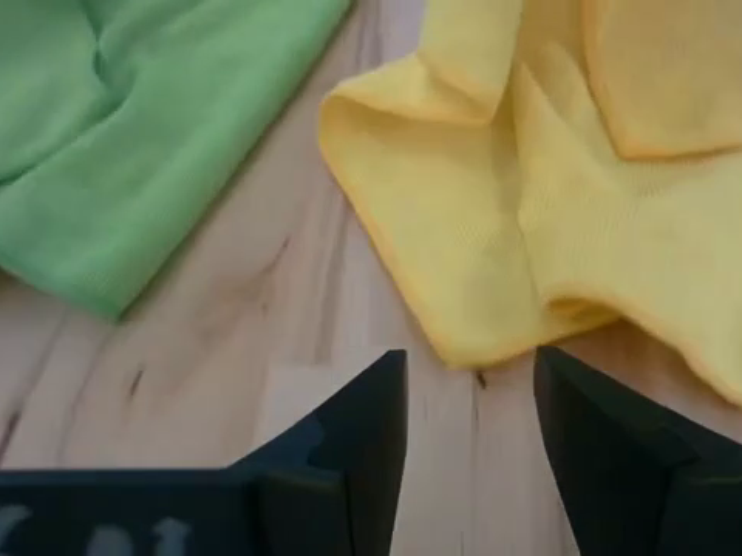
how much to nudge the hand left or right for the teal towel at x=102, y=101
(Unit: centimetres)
left: 15.8 centimetres
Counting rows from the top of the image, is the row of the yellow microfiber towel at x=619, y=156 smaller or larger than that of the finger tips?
smaller
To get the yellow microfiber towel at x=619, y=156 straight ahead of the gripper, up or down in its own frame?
up
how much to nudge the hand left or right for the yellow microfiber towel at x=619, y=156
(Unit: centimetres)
right: 7.5 centimetres
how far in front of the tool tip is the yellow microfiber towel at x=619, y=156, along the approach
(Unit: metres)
0.126 metres
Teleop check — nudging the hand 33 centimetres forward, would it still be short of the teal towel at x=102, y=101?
no
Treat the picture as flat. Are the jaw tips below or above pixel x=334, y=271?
below
